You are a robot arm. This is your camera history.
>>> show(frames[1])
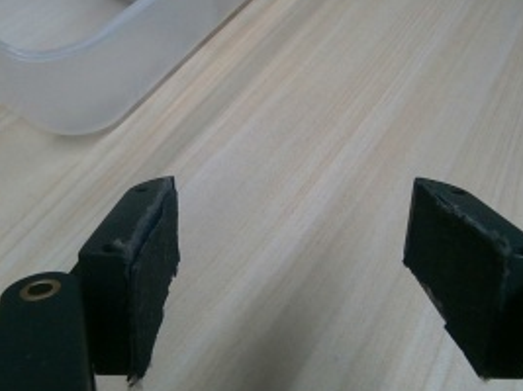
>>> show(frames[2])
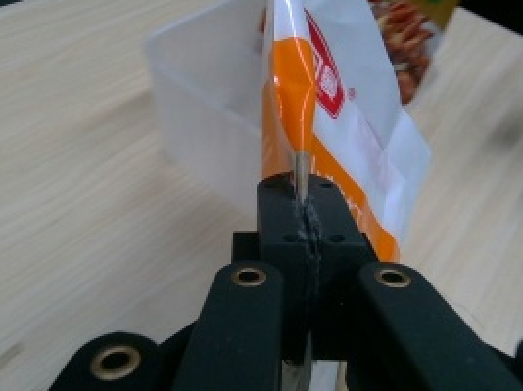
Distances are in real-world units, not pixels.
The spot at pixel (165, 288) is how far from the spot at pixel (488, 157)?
approximately 0.31 meters
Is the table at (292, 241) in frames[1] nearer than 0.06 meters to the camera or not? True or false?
false
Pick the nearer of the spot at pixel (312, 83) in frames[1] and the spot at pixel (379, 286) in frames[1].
the spot at pixel (379, 286) in frames[1]
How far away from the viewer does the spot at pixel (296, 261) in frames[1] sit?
approximately 0.15 meters
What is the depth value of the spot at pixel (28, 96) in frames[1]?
approximately 0.14 meters
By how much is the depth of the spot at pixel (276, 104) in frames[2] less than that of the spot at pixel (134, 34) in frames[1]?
0.03 meters
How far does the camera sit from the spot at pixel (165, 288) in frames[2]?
approximately 0.26 meters
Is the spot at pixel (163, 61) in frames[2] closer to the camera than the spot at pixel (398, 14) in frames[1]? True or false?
false
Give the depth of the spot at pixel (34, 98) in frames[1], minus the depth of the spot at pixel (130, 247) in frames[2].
-0.13 meters
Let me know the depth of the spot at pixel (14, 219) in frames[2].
approximately 0.27 meters
